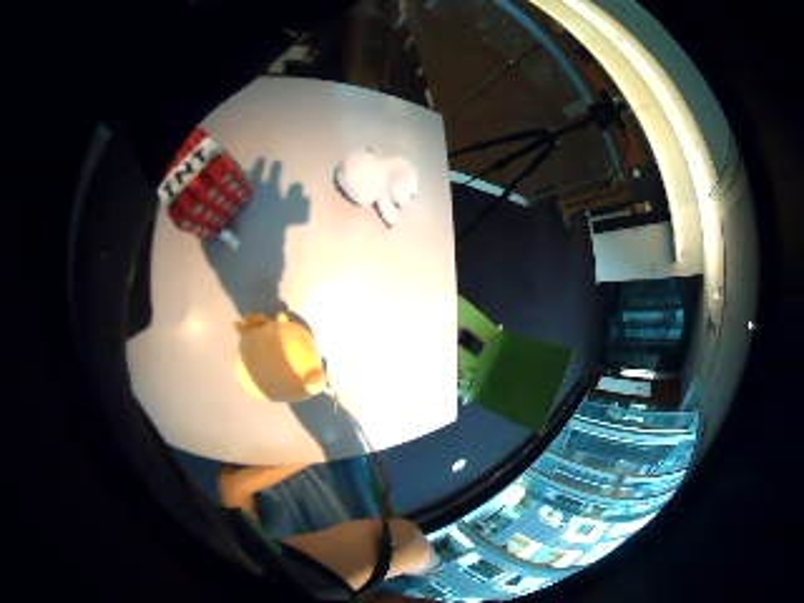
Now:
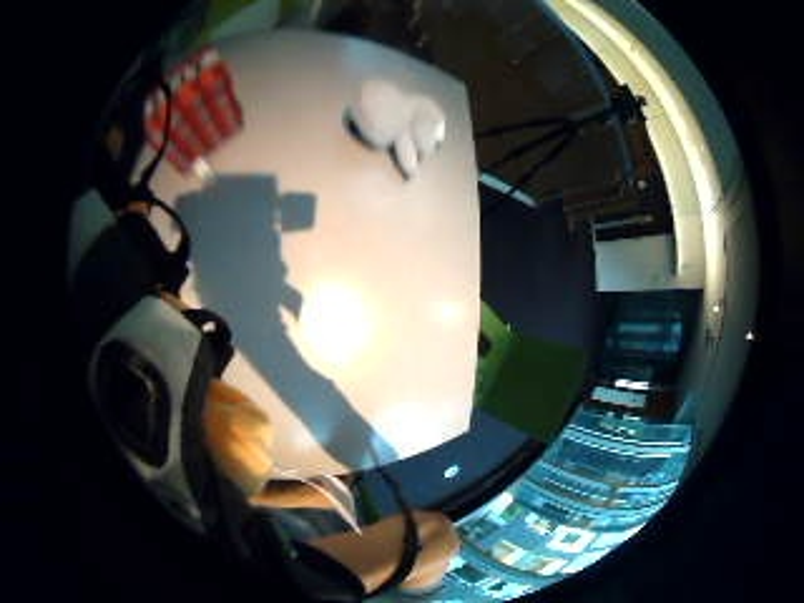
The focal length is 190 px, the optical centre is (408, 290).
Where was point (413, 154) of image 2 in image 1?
[392, 206]
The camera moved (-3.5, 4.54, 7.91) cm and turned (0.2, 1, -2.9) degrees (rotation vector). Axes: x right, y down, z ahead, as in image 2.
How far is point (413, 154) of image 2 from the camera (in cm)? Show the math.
Same point in image 1: (392, 206)
Lens distortion: too large to triangulate
Estimated depth ≈ 22.3 cm
